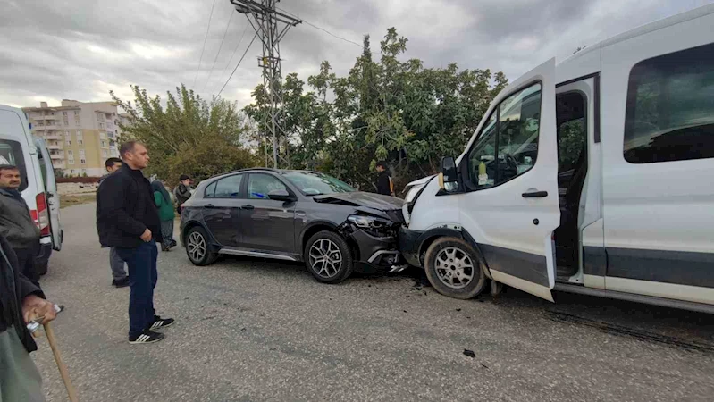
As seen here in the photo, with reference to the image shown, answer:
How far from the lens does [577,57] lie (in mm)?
3080

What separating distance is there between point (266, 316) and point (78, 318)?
2.23 meters

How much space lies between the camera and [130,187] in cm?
309

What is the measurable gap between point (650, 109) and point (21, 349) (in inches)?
174

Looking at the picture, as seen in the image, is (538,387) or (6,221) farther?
(6,221)

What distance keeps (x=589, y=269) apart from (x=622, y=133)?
1.21 metres

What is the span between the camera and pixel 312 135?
12.2 meters

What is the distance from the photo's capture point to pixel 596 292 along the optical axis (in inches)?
118

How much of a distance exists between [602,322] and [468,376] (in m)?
1.73

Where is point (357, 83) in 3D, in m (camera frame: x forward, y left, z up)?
(11.30, -0.03, 3.96)

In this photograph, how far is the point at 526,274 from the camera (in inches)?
124

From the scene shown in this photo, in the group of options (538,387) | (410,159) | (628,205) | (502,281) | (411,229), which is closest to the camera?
(538,387)

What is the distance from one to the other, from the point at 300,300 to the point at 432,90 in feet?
30.5

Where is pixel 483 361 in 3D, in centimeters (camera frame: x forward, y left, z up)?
(268, -101, -128)

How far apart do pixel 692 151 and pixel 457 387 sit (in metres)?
2.49

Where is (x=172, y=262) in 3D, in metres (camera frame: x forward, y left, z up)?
(6.23, 3.44, -1.14)

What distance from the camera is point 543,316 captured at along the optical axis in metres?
3.44

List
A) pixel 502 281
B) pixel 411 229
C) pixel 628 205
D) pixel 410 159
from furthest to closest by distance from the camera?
1. pixel 410 159
2. pixel 411 229
3. pixel 502 281
4. pixel 628 205

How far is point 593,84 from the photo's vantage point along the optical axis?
2.97 meters

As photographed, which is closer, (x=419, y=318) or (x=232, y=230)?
(x=419, y=318)

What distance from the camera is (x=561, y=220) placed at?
352 centimetres

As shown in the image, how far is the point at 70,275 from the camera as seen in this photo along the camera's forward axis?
18.6 feet

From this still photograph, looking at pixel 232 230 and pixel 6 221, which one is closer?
pixel 6 221
